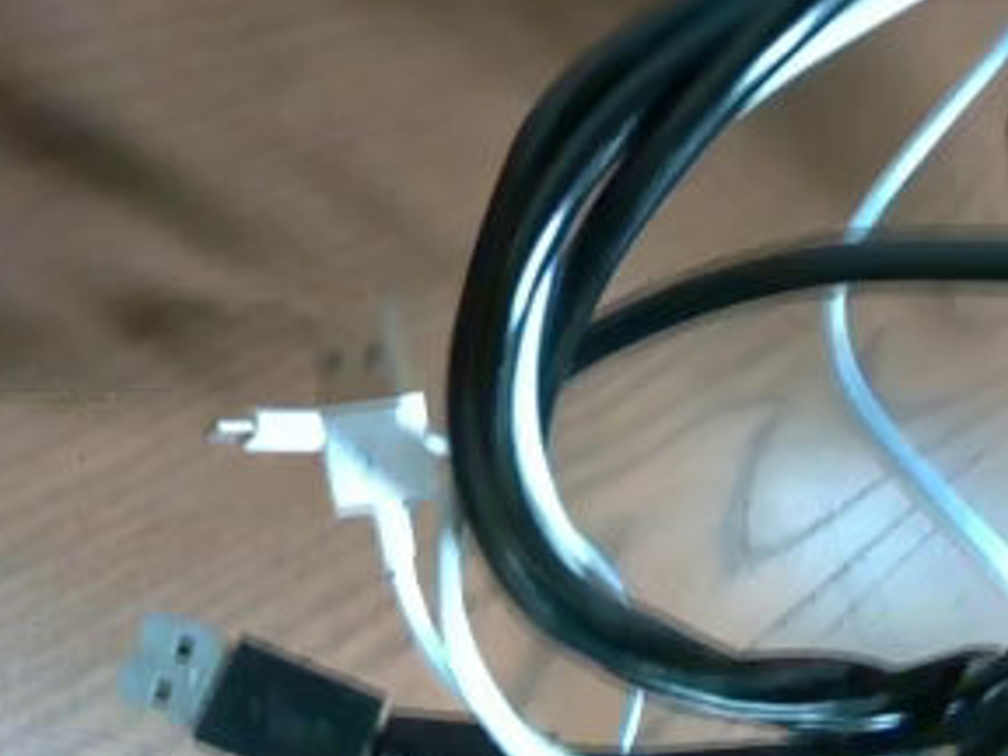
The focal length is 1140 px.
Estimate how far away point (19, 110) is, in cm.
21.2
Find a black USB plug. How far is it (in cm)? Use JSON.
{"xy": [257, 698], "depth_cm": 14.1}
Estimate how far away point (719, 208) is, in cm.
37.1
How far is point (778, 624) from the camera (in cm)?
39.7
